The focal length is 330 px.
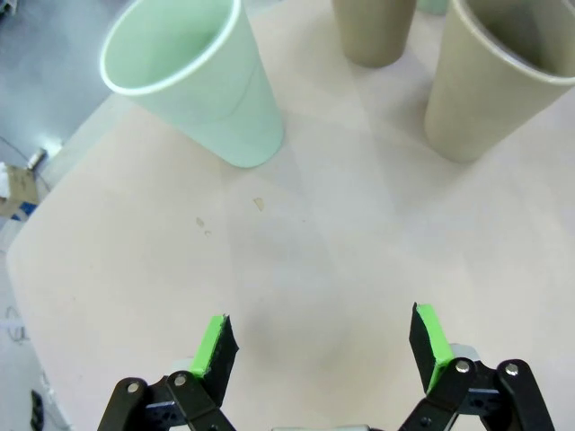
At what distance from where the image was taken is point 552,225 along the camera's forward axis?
23.1 centimetres

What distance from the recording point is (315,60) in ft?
0.98

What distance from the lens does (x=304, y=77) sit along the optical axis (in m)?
0.30

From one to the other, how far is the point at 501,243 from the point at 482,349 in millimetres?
93

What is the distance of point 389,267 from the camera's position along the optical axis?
0.26m

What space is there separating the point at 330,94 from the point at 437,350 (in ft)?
0.83

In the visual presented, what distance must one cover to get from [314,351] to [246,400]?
3.10 inches

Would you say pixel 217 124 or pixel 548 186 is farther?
pixel 548 186

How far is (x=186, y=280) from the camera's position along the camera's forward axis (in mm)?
289

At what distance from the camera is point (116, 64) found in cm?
15.7

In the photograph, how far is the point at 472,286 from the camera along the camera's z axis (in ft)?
0.79

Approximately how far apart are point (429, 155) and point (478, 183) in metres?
0.05

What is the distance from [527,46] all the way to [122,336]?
0.43 metres

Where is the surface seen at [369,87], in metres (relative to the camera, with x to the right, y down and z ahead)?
(0.076, -0.126, 0.283)

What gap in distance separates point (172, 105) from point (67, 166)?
5.777ft

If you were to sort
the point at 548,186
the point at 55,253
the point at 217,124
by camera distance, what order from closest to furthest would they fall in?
1. the point at 217,124
2. the point at 548,186
3. the point at 55,253

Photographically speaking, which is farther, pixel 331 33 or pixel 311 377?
pixel 331 33

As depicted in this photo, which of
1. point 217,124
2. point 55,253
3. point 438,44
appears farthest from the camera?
point 55,253

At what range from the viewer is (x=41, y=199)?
1.50 metres

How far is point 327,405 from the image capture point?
9.82 inches

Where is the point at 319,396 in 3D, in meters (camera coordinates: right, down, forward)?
(0.027, 0.151, 0.252)

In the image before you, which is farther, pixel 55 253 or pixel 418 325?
pixel 55 253

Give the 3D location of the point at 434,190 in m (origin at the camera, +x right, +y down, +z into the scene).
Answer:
(0.125, -0.026, 0.259)
